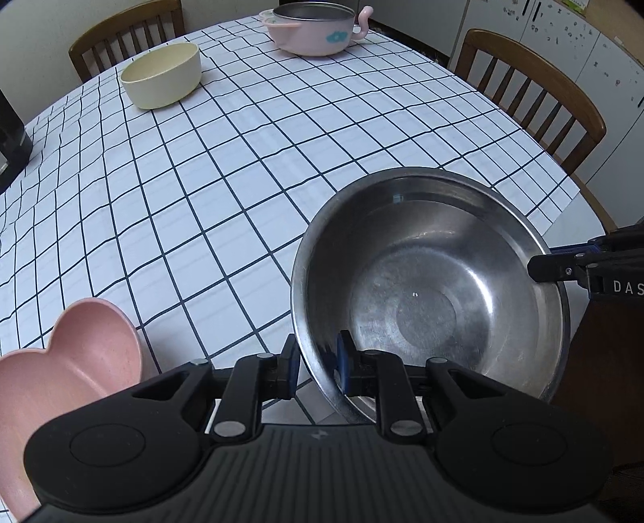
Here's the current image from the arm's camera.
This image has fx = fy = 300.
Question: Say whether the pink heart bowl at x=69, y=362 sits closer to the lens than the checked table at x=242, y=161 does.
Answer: yep

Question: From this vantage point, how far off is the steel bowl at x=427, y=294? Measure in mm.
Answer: roughly 198 millimetres

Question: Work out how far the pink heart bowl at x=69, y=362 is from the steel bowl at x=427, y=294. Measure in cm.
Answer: roughly 24.3 centimetres

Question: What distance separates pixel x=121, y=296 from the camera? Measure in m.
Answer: roughly 0.204 metres

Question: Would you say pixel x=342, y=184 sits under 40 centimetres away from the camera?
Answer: yep

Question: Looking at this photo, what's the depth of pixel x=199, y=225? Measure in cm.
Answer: roughly 23.5 centimetres

